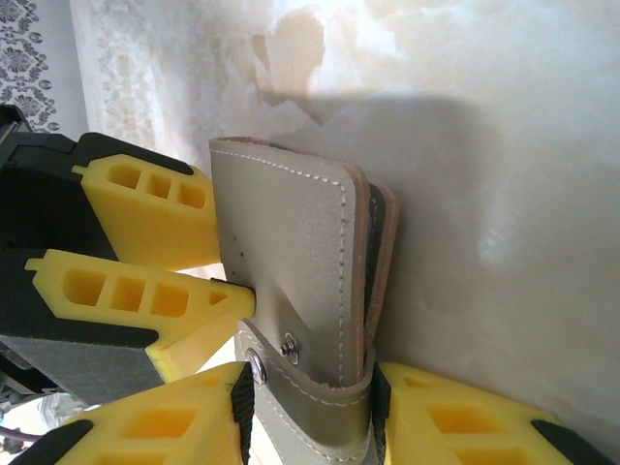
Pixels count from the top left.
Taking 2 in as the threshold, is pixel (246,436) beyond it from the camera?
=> yes
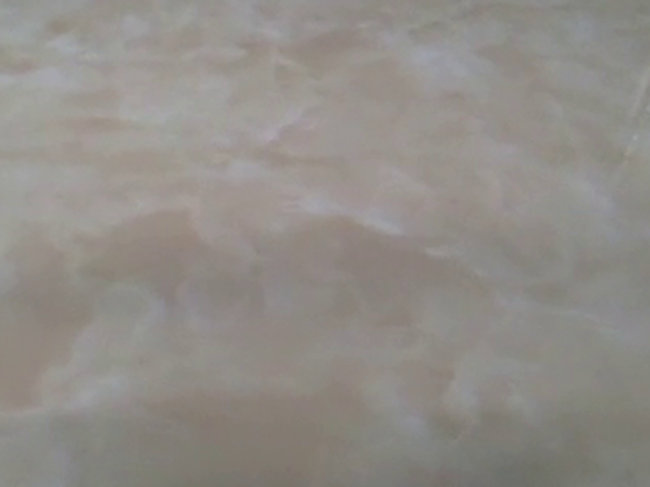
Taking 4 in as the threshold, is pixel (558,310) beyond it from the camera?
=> yes
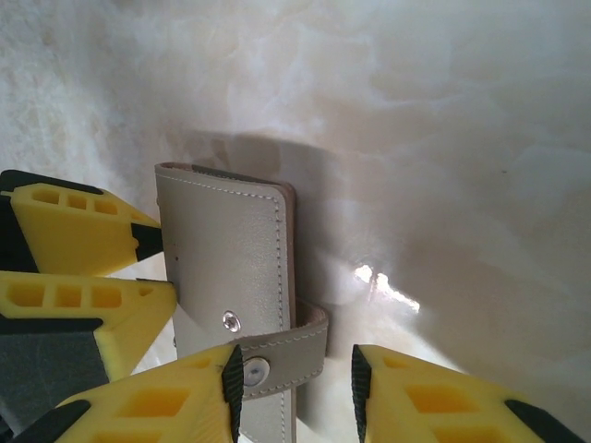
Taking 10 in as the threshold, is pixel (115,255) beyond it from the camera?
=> no
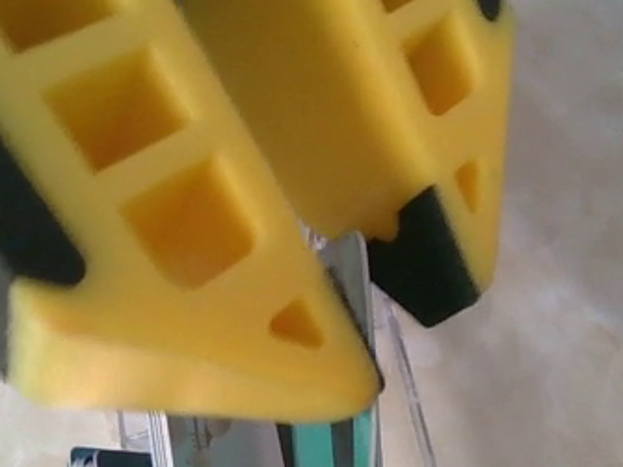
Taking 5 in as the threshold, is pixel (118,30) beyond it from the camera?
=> no
